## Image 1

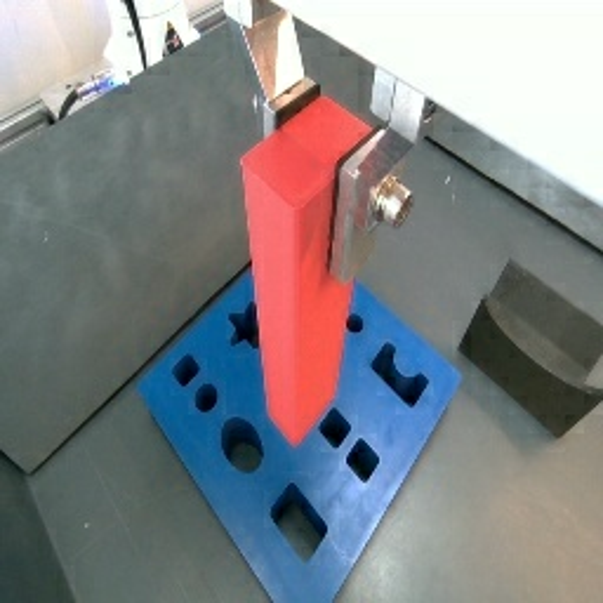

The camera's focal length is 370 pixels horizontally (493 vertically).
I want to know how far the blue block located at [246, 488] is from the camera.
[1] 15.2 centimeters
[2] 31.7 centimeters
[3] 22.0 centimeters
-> [2] 31.7 centimeters
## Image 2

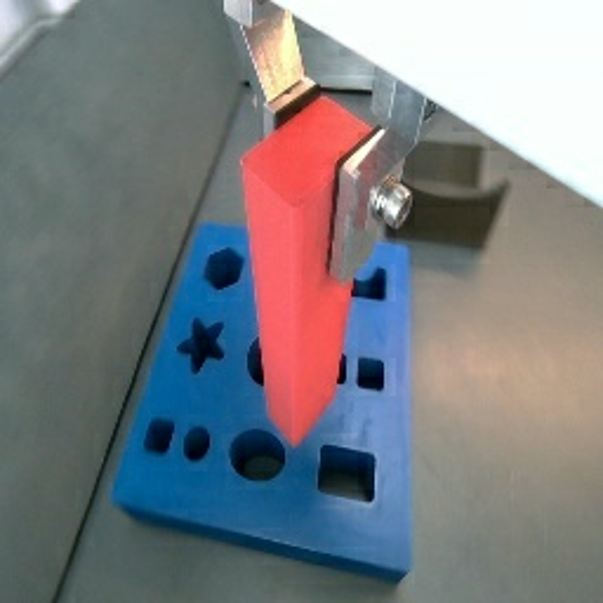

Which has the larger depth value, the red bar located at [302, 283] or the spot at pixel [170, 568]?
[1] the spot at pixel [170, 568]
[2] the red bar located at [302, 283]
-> [1] the spot at pixel [170, 568]
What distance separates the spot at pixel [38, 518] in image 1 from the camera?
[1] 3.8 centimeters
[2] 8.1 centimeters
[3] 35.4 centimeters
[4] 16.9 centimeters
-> [3] 35.4 centimeters
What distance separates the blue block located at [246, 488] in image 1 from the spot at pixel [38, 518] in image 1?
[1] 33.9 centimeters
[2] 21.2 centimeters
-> [2] 21.2 centimeters
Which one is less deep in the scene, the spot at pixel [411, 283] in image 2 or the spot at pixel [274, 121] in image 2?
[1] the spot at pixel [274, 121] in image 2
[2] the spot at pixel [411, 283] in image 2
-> [1] the spot at pixel [274, 121] in image 2
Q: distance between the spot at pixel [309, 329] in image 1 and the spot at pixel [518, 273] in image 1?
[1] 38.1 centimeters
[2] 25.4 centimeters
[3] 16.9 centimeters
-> [1] 38.1 centimeters
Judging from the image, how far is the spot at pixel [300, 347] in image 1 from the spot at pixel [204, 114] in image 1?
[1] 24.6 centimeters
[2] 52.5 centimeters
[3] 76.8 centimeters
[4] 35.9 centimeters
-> [4] 35.9 centimeters
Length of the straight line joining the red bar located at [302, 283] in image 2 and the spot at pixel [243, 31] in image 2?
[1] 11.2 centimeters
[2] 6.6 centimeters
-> [2] 6.6 centimeters
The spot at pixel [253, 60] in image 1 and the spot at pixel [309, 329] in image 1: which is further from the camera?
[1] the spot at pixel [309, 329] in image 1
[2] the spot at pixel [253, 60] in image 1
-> [1] the spot at pixel [309, 329] in image 1
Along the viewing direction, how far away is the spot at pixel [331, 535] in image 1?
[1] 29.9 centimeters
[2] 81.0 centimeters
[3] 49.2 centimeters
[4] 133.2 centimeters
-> [1] 29.9 centimeters
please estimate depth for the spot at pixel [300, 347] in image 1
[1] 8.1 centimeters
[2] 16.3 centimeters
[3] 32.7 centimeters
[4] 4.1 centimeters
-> [2] 16.3 centimeters
